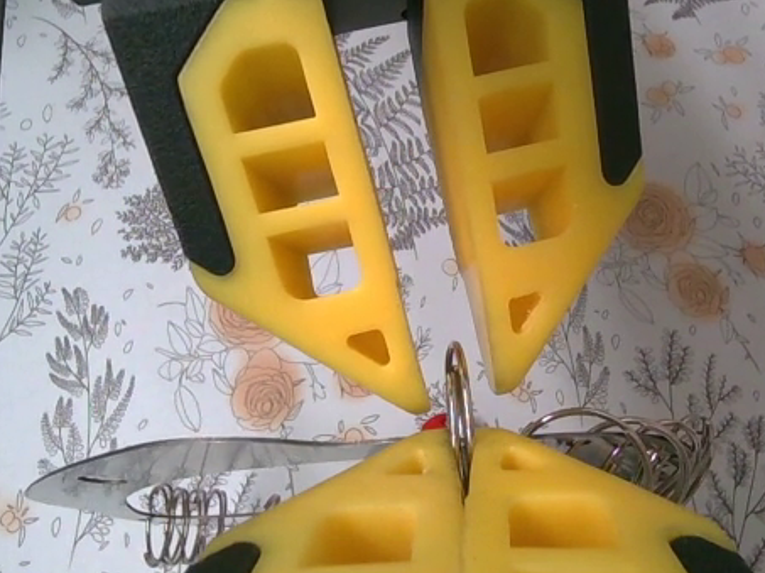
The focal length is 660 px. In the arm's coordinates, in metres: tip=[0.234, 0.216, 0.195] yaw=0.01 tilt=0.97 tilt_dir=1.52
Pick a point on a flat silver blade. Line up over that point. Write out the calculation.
Flat silver blade: pixel (198, 457)
Spot straight below the gripper: (417, 546)
Error right in the picture ≈ -0.087 m
Error up in the picture ≈ 0.032 m
Picture right, in the arm's axes = (cos(yaw), sin(yaw)) = (cos(0.01), sin(0.01)) = (1.000, 0.010)
Picture up, in the arm's axes = (-sin(yaw), cos(yaw)) = (-0.010, 1.000)
Move = error right × picture right + error up × picture up = -0.087 × (1.000, 0.010) + 0.032 × (-0.010, 1.000) = (-0.087, 0.031) m
Target = tip + move = (0.234, 0.216) + (-0.087, 0.031) = (0.147, 0.247) m
Length of the move = √((-0.087)² + 0.031²) = 0.092 m
Lined up before moving (within 0.02 m)? 0.092 ≥ 0.02, so no
